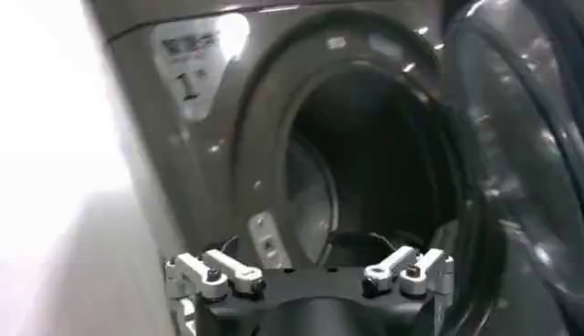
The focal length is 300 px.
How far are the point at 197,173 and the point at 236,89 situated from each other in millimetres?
120

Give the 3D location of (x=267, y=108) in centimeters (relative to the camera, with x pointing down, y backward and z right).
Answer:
(-8.2, -41.3, -3.0)

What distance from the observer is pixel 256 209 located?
38.6 centimetres

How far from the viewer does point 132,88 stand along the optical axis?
362mm

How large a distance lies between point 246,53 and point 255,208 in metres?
0.21

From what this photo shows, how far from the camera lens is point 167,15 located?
1.205 ft

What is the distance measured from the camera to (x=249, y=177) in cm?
38.9

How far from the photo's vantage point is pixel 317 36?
465mm

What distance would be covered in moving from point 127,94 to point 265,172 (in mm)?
194

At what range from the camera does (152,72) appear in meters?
0.36

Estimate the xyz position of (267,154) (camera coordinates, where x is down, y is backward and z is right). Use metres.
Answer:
(-0.018, -0.403, -0.030)

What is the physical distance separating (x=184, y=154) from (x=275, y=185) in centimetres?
12.0

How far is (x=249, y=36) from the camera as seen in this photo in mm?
408

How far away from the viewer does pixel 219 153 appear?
0.37m

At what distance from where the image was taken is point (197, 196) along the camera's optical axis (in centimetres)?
36.3

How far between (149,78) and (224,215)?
18.8 cm

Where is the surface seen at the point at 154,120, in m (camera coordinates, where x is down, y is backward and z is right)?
(-0.058, -0.361, -0.163)

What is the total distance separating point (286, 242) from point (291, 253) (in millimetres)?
16
